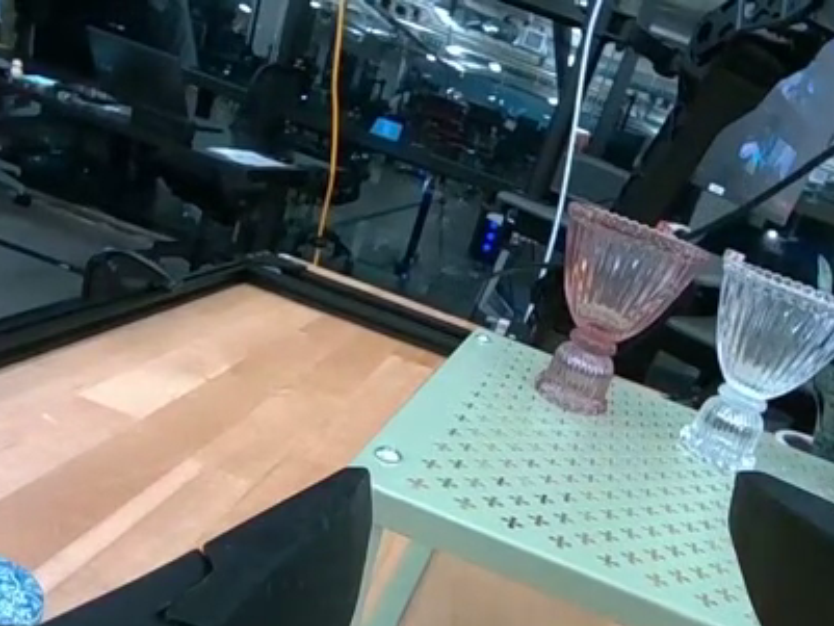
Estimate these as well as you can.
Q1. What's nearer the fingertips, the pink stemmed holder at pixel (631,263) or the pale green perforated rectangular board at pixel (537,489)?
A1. pale green perforated rectangular board

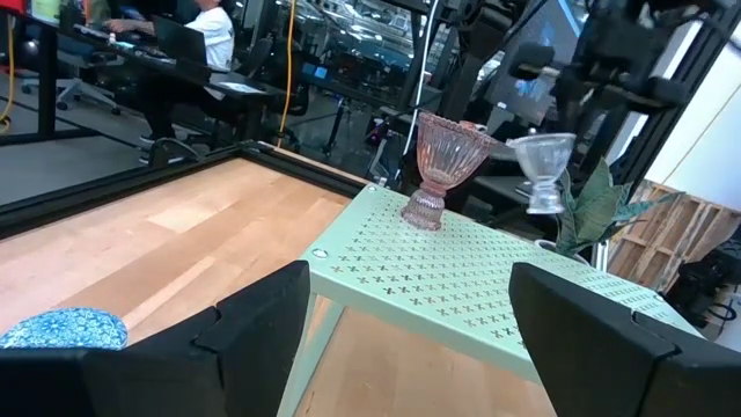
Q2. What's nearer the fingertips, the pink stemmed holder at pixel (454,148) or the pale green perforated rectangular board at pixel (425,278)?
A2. pale green perforated rectangular board

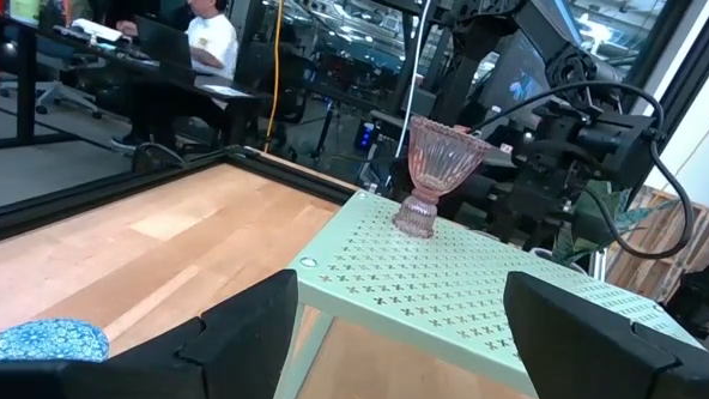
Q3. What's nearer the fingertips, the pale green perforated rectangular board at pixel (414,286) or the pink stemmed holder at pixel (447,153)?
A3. pale green perforated rectangular board

